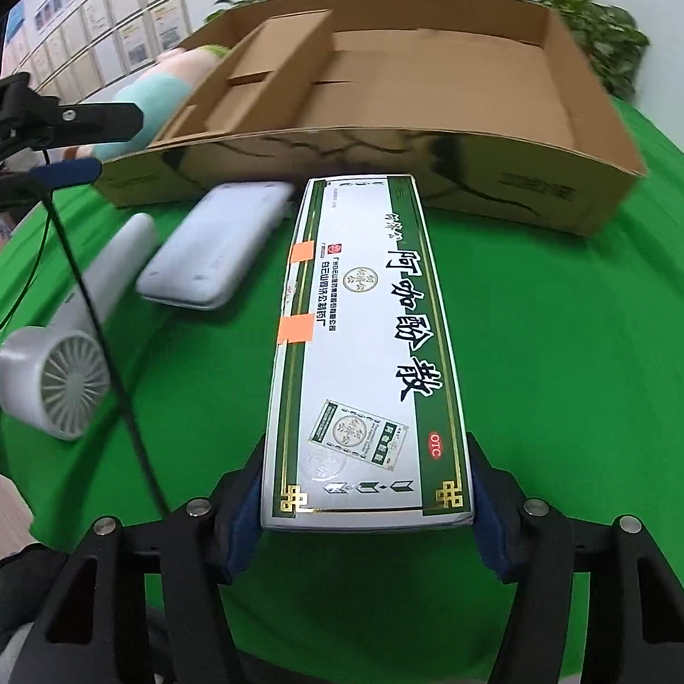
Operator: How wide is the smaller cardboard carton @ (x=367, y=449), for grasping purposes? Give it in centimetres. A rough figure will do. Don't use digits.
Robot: six centimetres
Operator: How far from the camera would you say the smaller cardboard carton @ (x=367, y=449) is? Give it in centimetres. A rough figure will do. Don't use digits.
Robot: ten centimetres
